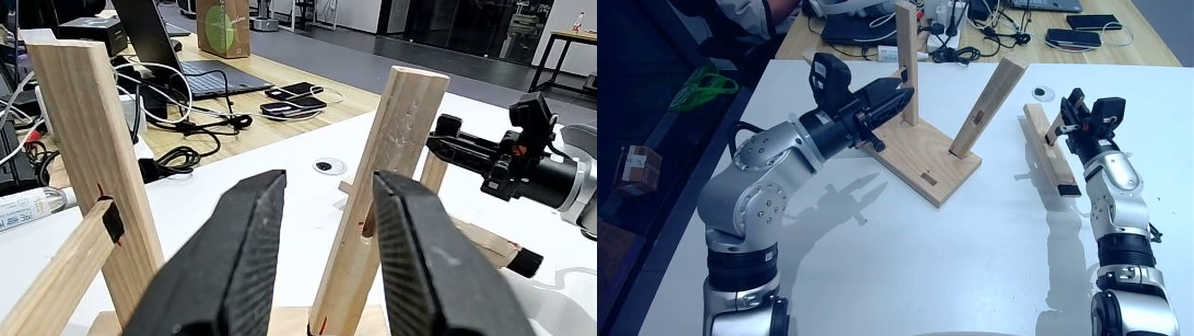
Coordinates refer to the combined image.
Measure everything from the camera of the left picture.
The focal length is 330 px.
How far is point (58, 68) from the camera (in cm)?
18.7
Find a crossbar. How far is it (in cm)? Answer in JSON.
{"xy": [48, 307], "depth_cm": 15.3}
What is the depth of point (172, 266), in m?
0.06
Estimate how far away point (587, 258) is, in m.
0.42
